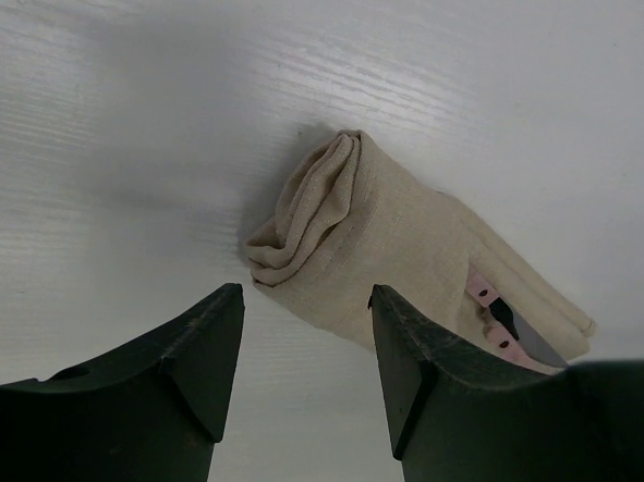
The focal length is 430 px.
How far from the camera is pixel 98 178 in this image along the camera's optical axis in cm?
16.7

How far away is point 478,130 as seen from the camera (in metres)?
0.221

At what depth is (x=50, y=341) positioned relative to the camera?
0.603 ft

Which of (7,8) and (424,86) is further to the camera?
(424,86)

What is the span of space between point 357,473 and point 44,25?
0.991 ft

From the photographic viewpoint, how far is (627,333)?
0.348 metres

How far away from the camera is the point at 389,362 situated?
0.123 m

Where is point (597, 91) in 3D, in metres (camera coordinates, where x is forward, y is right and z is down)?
(0.239, 0.156, -0.084)

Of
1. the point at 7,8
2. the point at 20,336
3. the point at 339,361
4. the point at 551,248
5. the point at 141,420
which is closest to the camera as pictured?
the point at 141,420

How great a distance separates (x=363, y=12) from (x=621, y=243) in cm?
24.9

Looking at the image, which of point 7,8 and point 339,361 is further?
point 339,361

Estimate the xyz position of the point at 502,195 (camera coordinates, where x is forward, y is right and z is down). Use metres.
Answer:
(0.243, 0.104, -0.026)

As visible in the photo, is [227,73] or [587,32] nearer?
[227,73]

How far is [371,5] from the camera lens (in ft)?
0.586

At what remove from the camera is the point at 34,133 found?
154mm

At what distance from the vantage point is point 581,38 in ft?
0.726

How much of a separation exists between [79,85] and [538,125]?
222 millimetres

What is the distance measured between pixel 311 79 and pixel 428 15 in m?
0.061

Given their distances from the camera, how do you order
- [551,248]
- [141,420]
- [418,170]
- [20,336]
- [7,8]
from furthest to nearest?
[551,248] → [418,170] → [20,336] → [7,8] → [141,420]

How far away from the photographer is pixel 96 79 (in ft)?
0.507

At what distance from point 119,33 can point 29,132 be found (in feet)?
0.158

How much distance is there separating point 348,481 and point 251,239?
200mm

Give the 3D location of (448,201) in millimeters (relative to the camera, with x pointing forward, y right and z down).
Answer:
(222, 66, -20)
